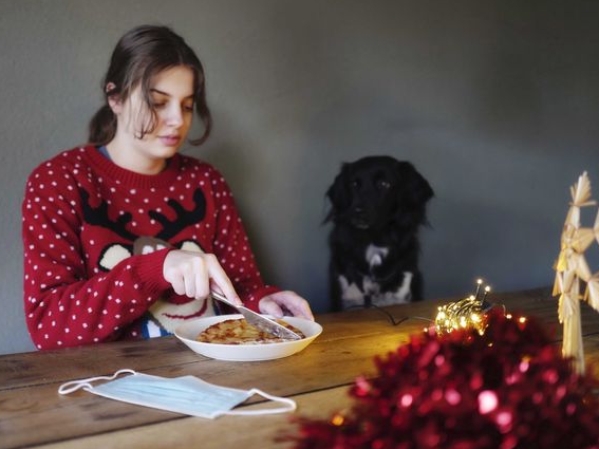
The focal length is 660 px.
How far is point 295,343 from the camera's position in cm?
108

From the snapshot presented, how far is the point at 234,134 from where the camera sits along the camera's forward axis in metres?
2.17

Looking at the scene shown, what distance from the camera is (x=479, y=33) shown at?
2.64 metres

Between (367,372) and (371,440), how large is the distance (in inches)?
19.1

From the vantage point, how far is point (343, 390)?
3.13ft

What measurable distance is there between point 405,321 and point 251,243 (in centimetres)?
94

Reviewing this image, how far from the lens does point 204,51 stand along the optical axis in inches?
81.1

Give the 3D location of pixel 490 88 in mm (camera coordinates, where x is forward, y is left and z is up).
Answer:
(2715, -779, 556)

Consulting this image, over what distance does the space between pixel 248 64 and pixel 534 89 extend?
1361mm

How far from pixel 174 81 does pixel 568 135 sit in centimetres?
208

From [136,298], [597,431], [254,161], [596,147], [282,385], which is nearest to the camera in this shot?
[597,431]

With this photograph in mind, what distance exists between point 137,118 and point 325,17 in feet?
3.28

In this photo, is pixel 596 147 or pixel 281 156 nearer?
pixel 281 156

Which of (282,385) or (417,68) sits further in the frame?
(417,68)

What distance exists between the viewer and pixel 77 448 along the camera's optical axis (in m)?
0.74

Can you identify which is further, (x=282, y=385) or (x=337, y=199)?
(x=337, y=199)

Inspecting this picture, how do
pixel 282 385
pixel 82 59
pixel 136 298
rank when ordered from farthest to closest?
1. pixel 82 59
2. pixel 136 298
3. pixel 282 385

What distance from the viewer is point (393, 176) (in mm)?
2245

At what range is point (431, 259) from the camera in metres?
2.67

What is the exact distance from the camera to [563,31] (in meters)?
2.89

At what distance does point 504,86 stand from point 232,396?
7.33 feet

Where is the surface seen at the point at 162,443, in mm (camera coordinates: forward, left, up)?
(754, 157, -249)

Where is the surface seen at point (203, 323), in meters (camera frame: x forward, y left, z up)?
(1.26, 0.18, -0.19)
